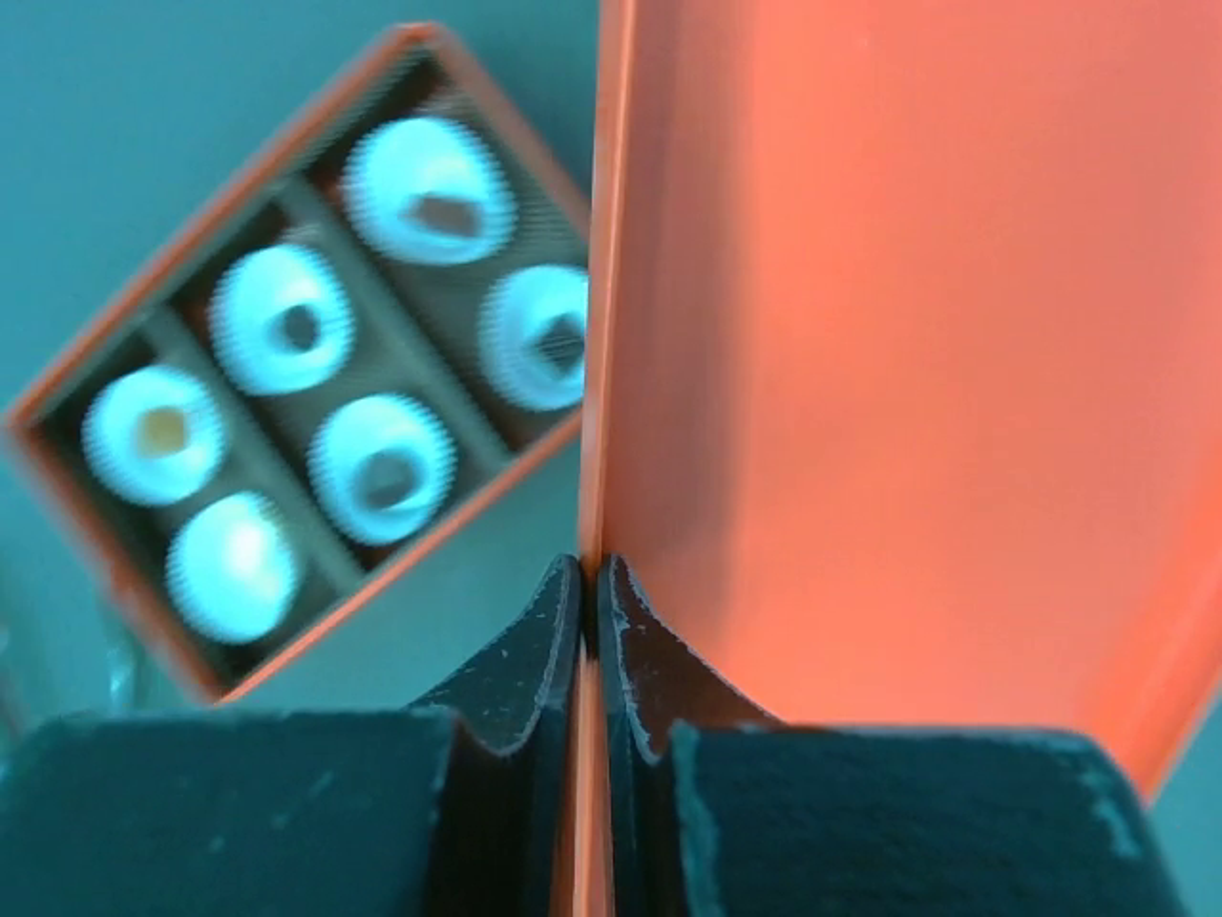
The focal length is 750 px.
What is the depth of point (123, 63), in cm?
43.3
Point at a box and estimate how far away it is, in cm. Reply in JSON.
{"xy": [77, 383], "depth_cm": 40.9}
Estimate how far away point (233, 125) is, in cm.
42.5
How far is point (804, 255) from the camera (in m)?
0.157
